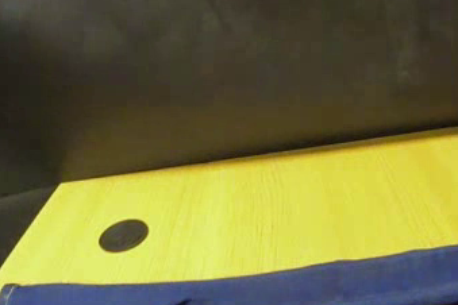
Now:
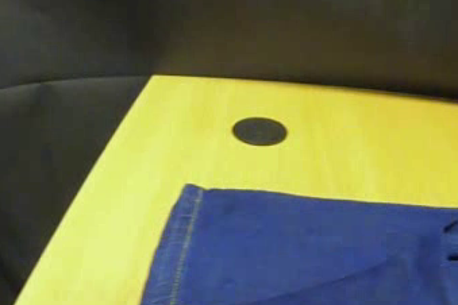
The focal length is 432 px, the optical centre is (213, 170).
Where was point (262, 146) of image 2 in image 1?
[122, 251]
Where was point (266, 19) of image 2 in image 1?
[121, 116]
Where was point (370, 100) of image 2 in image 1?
[250, 169]
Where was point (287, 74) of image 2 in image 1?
[176, 159]
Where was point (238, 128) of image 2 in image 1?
[104, 237]
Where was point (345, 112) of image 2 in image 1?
[215, 193]
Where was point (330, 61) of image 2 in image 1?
[199, 139]
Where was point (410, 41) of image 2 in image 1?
[270, 98]
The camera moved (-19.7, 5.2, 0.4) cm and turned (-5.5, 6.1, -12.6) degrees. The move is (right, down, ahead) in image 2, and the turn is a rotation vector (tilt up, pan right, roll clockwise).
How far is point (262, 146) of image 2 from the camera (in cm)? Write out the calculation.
Match in image 1: (122, 251)
Lens distortion: too large to triangulate
Depth ≈ 40.7 cm
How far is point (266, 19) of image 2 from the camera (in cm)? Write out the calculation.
Match in image 1: (121, 116)
Lens distortion: too large to triangulate
Depth ≈ 46.7 cm
